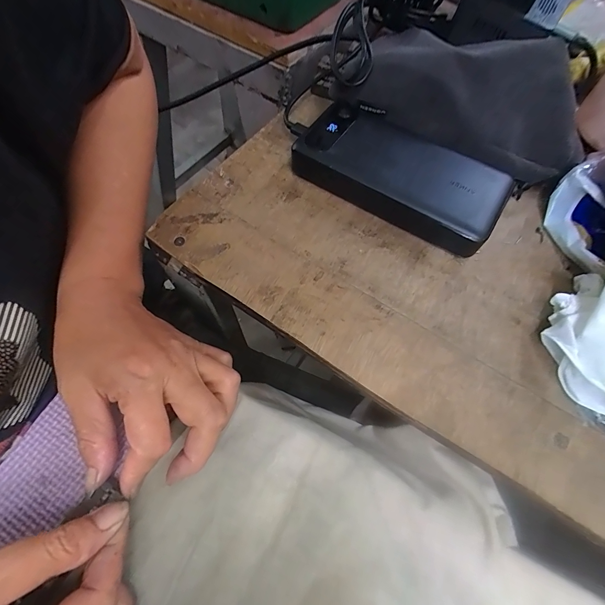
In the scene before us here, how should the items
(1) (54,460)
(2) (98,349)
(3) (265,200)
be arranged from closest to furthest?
(2) (98,349)
(1) (54,460)
(3) (265,200)

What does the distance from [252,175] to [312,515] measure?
24.4 centimetres

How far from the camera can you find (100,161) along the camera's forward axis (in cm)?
22.7

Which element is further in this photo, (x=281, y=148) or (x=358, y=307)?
(x=281, y=148)

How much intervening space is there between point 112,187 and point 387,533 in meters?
0.285

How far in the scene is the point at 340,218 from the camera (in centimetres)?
24.6

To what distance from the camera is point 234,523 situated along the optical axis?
0.607 feet

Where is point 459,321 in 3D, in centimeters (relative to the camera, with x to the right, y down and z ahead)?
(10.2, 1.2, 21.2)

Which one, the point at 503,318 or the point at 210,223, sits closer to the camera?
the point at 503,318

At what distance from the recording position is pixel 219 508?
0.188 metres

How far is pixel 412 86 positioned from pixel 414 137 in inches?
1.36

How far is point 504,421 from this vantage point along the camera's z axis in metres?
0.187

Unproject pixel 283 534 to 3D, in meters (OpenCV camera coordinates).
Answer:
(-0.011, 0.131, 0.184)

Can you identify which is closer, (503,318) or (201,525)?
(201,525)

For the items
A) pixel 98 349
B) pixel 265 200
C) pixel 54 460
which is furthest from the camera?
pixel 265 200

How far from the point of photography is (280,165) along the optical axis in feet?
0.885

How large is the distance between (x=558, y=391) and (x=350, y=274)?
5.66 inches

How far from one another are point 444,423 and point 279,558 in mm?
118

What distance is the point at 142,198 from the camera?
0.829 feet

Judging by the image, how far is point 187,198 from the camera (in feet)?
0.825

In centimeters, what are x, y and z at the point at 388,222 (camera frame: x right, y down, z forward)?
(6.5, -6.0, 24.4)

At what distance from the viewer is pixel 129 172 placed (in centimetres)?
24.3

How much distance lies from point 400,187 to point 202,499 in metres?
0.237
